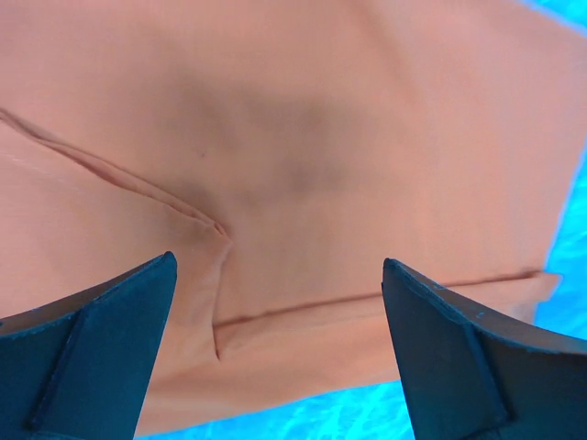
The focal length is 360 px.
Range to point (526, 255)?
A) 121 mm
B) 652 mm
C) 371 mm
D) 212 mm
Answer: C
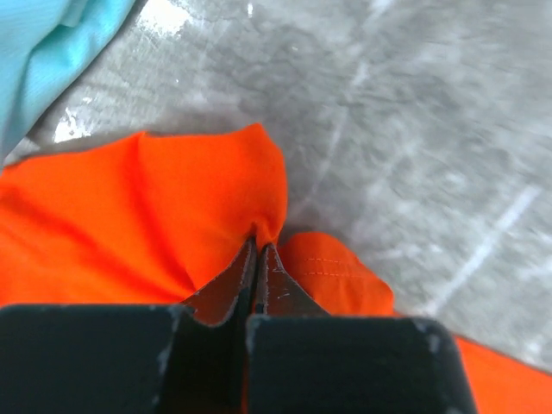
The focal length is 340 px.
Range to point (231, 73)?
A) 73 mm
B) 143 mm
C) 102 mm
D) 202 mm
Answer: B
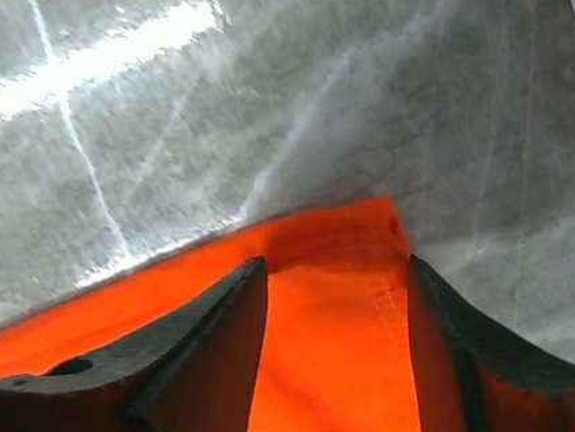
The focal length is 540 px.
Range to point (160, 211)?
A) 326 mm
B) 161 mm
Answer: B
